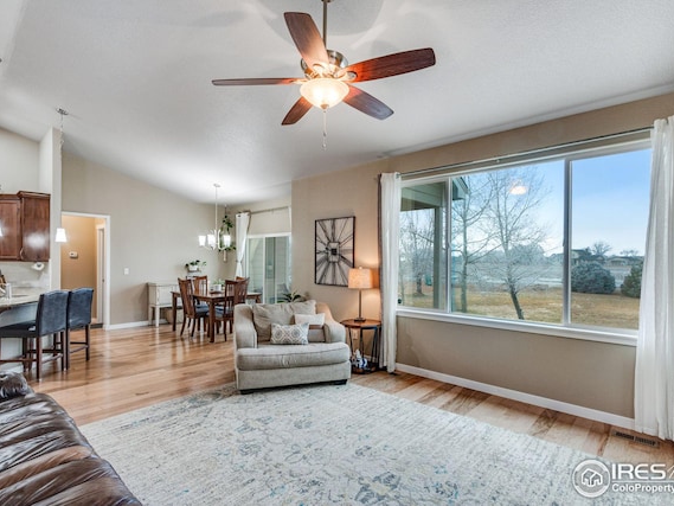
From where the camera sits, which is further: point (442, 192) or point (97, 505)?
point (442, 192)

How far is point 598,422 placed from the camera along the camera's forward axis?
3.13 metres

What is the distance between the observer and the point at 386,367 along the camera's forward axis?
15.0ft

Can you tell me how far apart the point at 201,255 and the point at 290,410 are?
5941 millimetres

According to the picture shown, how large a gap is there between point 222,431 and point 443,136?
365 cm

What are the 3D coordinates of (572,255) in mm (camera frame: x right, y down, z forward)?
(2232, 22, 3420)

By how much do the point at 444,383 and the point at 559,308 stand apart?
4.82 ft

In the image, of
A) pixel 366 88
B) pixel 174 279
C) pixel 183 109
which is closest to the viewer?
pixel 366 88

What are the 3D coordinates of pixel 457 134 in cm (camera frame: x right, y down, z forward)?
(132, -130, 396)

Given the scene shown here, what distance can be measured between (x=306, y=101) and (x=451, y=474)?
2679 millimetres

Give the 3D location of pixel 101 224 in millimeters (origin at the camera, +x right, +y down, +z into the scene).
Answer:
(-4716, -570, 7282)

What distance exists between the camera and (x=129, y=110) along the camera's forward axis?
451 centimetres

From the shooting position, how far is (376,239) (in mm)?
4818

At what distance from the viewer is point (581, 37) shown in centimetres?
247

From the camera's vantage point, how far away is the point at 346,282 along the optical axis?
519cm

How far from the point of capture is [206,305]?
6865 millimetres

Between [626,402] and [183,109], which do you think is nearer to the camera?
[626,402]

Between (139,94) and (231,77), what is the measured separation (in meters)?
1.32

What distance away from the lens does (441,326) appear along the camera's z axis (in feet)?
13.8

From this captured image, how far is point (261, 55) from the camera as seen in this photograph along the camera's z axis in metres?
3.13

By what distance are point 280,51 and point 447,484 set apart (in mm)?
3455

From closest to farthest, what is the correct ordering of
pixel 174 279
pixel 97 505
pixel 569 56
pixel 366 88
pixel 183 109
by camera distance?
pixel 97 505 < pixel 569 56 < pixel 366 88 < pixel 183 109 < pixel 174 279

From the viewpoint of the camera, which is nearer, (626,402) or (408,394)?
(626,402)
